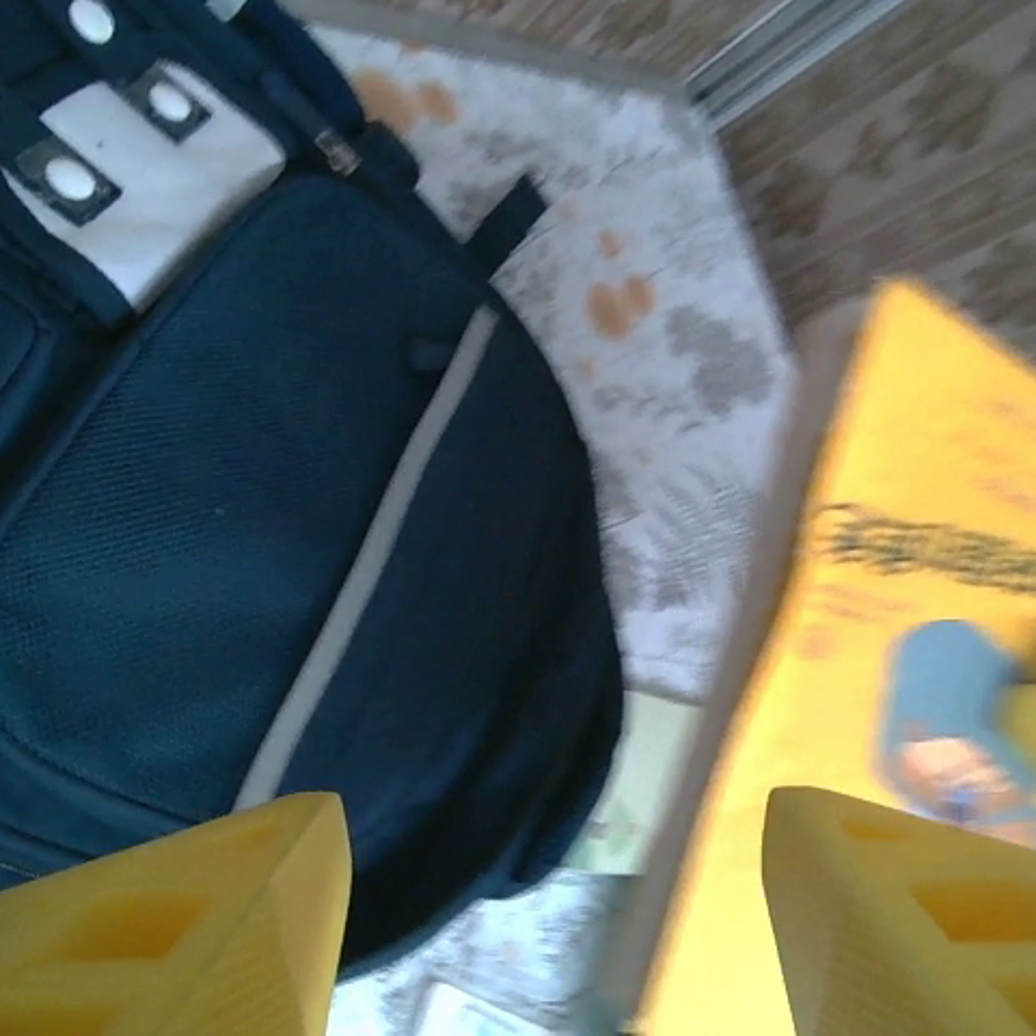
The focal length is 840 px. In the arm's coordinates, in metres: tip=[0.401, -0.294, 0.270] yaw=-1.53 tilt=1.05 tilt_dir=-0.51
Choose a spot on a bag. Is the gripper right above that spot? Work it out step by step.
Bag: at (212, 499)
Spot straight below the gripper: (82, 846)
Gap right in the image: about 0.015 m
Gap up in the image: about 0.101 m
Image right, in the arm's axes = (cos(yaw), sin(yaw)) = (cos(-1.53), sin(-1.53)) = (0.041, -0.999)
Image up, in the arm's axes = (-sin(yaw), cos(yaw)) = (0.999, 0.041)
Move = gap right * image right + gap up * image up = 0.015 * (0.041, -0.999) + 0.101 * (0.999, 0.041) = (0.102, -0.011) m
Target = tip + move = (0.401, -0.294) + (0.102, -0.011) = (0.503, -0.305) m
Length of the move = sqrt(0.102^2 + (-0.011)^2) = 0.103 m
Lined up (within 0.02 m)? 0.103 >= 0.02, so no
